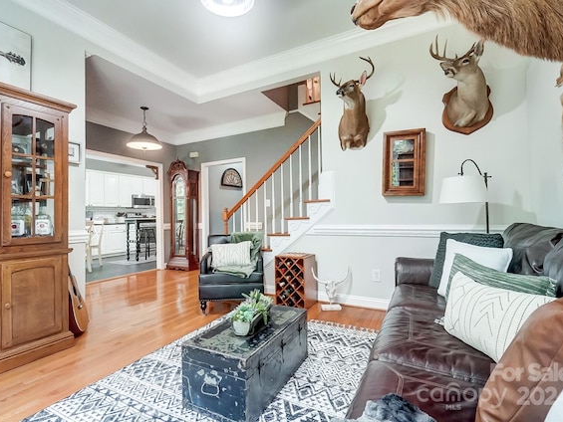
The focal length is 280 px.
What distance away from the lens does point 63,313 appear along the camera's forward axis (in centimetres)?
220

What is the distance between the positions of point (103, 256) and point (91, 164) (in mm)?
2435

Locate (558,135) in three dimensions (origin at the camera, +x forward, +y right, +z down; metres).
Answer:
(2.03, 1.94, -0.53)

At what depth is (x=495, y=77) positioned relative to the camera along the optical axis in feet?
8.77

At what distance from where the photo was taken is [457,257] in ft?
5.79

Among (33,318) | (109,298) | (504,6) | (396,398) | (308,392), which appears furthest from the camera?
(109,298)

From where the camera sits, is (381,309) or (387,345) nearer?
(387,345)

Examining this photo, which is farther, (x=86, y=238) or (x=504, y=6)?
(x=86, y=238)

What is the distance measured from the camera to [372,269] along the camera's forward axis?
3.12 m

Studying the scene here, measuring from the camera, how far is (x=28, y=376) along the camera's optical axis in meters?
1.80

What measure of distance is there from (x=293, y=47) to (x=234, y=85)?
97 cm

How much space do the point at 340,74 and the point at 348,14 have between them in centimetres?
59

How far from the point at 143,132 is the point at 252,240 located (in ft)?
8.15

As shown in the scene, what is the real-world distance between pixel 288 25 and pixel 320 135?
3.99 ft

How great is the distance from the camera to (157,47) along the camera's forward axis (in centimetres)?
327

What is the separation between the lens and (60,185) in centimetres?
220

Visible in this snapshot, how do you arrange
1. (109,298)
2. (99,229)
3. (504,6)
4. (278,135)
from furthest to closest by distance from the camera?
(99,229), (278,135), (109,298), (504,6)

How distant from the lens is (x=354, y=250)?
3200mm

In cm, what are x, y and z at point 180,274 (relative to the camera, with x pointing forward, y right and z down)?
(503, -182, 114)

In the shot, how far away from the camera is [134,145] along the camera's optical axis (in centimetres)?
423

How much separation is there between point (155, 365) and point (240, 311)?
0.88m

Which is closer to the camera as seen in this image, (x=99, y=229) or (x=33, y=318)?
(x=33, y=318)

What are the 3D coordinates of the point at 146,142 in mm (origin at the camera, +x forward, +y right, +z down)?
(4125, -2000, -1012)
